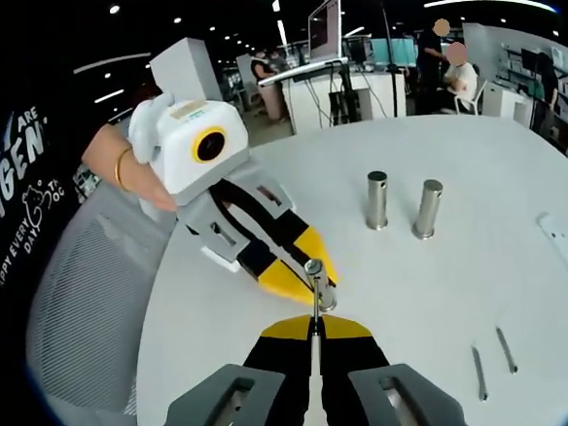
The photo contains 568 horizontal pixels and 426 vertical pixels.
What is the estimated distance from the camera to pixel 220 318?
7.20 inches

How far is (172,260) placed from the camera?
0.896 ft

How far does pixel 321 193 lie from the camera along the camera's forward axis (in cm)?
28.8

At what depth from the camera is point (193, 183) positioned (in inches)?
5.38

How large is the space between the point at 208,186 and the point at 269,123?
3.917 meters

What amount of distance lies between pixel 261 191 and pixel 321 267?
0.081 metres

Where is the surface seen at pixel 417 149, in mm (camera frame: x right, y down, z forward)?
(247, -125, 316)

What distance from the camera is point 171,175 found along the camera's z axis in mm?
121

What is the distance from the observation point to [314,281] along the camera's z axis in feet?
0.410

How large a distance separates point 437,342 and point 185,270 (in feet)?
0.961

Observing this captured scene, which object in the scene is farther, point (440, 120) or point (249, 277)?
point (440, 120)

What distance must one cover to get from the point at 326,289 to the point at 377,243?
0.309 feet

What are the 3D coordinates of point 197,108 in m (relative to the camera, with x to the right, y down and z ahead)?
(-0.059, -0.070, 0.117)

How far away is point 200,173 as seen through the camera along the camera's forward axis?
136mm

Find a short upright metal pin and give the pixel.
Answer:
[315, 277]

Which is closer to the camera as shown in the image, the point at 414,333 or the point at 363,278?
the point at 414,333

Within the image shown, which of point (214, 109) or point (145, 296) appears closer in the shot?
point (214, 109)

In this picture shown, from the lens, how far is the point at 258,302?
0.613 ft
